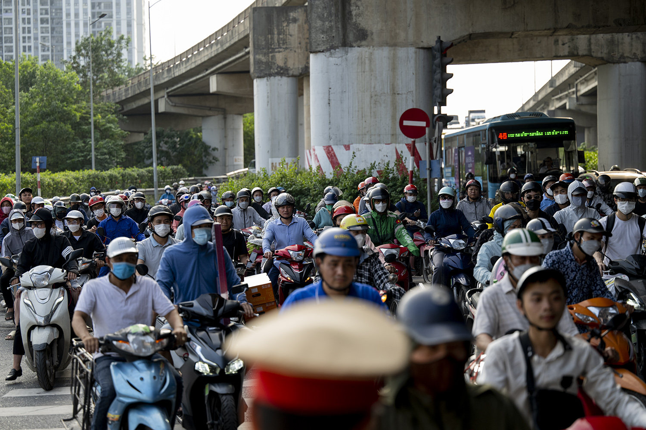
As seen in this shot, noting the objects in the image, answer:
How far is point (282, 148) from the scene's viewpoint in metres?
31.9

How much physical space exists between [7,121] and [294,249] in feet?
151

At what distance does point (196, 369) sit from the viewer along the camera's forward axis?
17.3 ft

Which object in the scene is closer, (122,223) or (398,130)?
(122,223)

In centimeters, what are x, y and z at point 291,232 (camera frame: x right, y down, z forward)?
(-43, 24, 1018)

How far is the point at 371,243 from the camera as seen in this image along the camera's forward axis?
8219mm

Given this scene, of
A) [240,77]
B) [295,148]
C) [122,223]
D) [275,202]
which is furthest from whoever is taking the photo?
[240,77]

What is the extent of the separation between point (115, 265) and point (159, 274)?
81 centimetres

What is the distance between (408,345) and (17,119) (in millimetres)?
26209

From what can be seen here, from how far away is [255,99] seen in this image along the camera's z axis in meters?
32.2

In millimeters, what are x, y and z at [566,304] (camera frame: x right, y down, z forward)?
(1697, 624, 5254)

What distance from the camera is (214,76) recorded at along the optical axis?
4647 cm

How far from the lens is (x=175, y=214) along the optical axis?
53.1 ft

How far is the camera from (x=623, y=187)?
8.53 m

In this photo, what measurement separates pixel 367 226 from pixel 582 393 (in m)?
4.44

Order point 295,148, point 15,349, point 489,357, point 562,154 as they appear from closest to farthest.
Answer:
point 489,357 < point 15,349 < point 562,154 < point 295,148

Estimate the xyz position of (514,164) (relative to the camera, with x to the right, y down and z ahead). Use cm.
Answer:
(537, -141, 2125)

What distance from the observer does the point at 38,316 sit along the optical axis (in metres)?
7.70

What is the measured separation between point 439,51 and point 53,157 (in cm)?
4691

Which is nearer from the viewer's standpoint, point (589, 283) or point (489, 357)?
point (489, 357)

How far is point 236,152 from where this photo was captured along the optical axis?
6575 centimetres

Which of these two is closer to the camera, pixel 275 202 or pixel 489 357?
pixel 489 357

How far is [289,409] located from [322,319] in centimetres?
18
